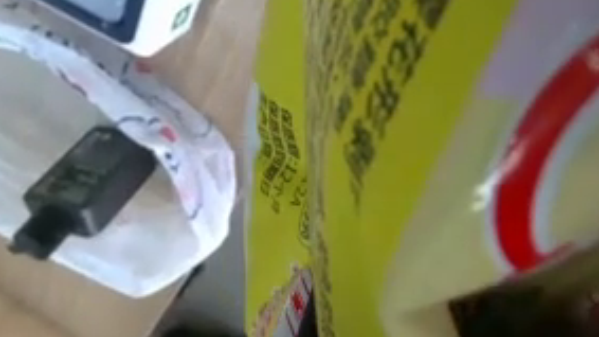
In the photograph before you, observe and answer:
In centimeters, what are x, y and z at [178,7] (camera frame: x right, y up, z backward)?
(-7.7, 10.4, -47.2)

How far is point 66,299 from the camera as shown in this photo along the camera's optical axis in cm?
91.8

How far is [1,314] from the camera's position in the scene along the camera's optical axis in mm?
953

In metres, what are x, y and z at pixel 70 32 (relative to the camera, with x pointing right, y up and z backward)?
(-0.173, 0.103, -0.560)

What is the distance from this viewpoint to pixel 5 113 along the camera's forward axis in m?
0.657

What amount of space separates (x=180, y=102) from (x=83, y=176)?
0.341 ft

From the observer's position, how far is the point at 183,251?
60.0 cm

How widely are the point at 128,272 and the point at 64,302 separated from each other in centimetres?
35.8

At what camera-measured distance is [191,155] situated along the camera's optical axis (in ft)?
1.780

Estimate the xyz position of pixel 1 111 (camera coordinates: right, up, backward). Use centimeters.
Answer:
(-26.6, 5.0, -65.6)

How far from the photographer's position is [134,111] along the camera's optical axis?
1.719ft

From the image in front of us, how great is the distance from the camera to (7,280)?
96.2 centimetres

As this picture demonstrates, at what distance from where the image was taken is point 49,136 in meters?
0.663

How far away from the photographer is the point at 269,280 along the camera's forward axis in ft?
0.387
